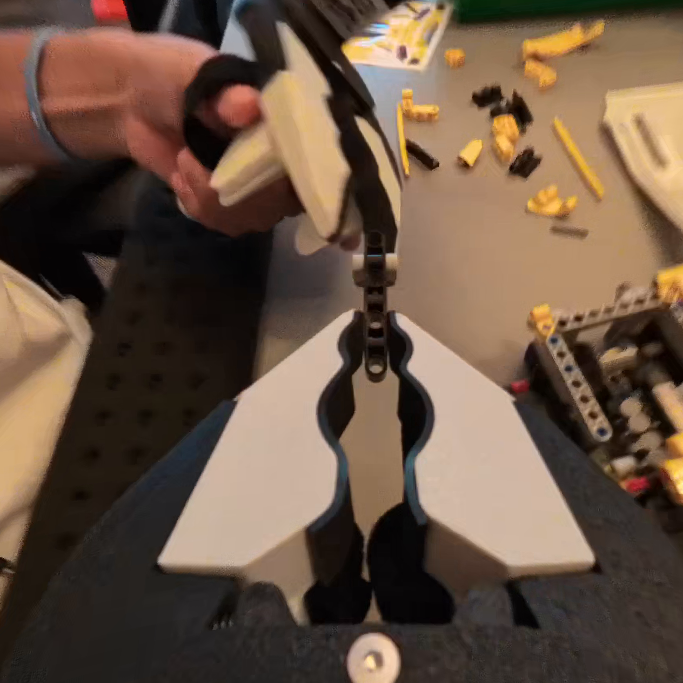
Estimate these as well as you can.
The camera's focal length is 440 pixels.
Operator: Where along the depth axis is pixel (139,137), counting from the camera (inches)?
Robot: 10.1
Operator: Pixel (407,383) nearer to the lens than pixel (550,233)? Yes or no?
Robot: Yes.
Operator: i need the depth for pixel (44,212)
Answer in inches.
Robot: 15.3
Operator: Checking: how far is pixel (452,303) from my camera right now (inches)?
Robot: 10.7
